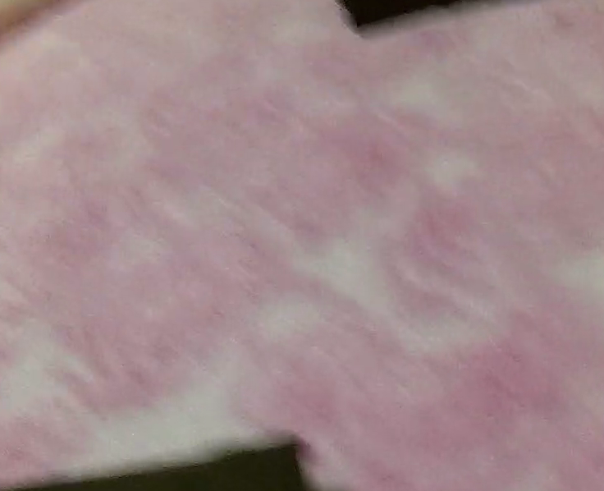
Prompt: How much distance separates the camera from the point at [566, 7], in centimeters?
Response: 39.1 cm

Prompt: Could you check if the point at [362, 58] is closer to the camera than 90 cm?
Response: yep

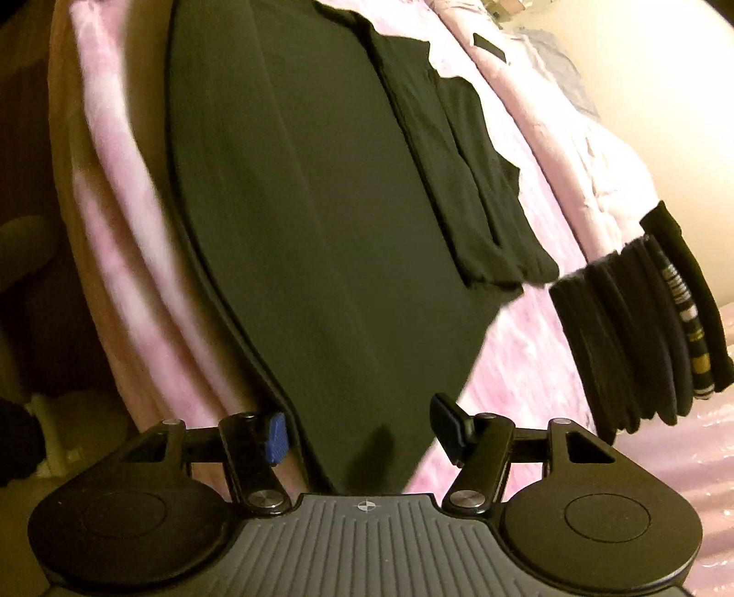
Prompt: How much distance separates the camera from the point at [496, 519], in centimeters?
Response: 5.1 cm

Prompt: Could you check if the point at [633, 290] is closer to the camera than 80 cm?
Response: yep

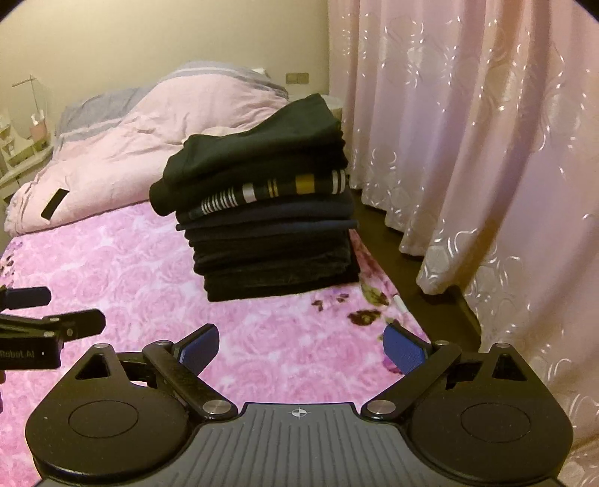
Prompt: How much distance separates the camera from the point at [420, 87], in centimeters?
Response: 90.8 cm

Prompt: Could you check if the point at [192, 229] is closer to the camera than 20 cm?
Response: nope

